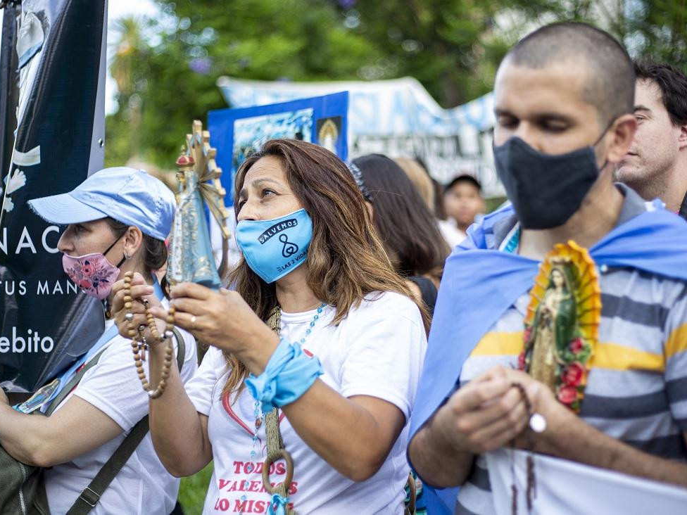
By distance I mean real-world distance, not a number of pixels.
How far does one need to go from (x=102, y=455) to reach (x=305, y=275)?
1.07 meters

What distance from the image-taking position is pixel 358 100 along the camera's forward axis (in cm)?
880

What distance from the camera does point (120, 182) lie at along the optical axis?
3.07 m

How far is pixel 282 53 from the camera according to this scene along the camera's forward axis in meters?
13.7

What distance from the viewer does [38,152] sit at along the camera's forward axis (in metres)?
3.22

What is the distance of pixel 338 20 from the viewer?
16.4 meters

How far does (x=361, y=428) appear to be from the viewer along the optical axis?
2186mm

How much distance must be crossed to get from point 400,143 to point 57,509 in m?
6.44

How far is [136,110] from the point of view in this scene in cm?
1507

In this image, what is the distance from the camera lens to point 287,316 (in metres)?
2.68

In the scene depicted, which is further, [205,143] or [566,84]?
[205,143]

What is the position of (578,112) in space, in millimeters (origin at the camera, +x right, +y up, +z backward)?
(533, 329, -1775)

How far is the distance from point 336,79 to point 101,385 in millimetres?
13140

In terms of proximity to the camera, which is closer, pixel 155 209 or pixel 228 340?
pixel 228 340

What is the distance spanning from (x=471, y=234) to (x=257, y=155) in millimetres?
935

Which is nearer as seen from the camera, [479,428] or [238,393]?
[479,428]

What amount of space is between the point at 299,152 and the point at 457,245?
73cm

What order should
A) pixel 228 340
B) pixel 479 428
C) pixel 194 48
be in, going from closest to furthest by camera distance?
pixel 479 428 → pixel 228 340 → pixel 194 48

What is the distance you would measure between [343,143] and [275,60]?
10058 millimetres

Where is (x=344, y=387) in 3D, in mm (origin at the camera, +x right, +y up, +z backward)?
(3, -391, -2357)

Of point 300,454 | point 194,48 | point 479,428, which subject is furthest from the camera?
point 194,48

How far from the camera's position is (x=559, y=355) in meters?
1.78

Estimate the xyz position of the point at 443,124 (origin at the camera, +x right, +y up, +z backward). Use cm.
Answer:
(115, 153, -900)
